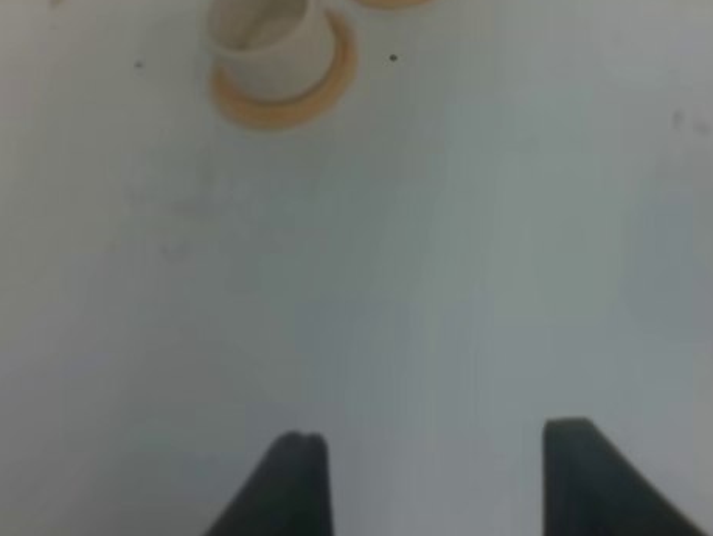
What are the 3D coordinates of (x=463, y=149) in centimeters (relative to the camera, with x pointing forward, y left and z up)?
(41.8, -4.8, 5.3)

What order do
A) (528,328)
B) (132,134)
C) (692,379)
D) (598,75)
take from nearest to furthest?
1. (692,379)
2. (528,328)
3. (598,75)
4. (132,134)

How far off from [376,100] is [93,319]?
0.17 meters

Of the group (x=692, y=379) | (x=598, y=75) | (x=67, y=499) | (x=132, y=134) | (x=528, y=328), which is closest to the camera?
(x=67, y=499)

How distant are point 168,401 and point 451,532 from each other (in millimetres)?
134

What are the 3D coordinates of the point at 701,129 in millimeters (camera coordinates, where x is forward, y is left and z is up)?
(387, -144, 58)

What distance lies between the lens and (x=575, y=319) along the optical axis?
364 millimetres

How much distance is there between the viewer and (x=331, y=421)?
37.4 centimetres

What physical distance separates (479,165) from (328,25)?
0.349 feet

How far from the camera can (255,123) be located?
1.505ft

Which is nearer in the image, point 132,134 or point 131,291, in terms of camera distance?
point 131,291

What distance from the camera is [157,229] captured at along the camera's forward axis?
447 millimetres

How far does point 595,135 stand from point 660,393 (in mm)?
119

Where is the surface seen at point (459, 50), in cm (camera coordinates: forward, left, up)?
(44.6, -4.9, 10.5)

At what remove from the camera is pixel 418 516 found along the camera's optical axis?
0.35 m

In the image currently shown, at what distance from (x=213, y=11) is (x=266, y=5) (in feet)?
0.09

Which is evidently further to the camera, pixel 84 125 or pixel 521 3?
pixel 84 125

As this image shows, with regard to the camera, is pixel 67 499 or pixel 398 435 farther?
pixel 398 435

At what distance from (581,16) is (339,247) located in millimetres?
159

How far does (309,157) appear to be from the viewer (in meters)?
0.44

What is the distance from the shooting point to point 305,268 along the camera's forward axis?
412 millimetres

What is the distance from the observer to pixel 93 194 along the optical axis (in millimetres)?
469

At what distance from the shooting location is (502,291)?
37.9cm
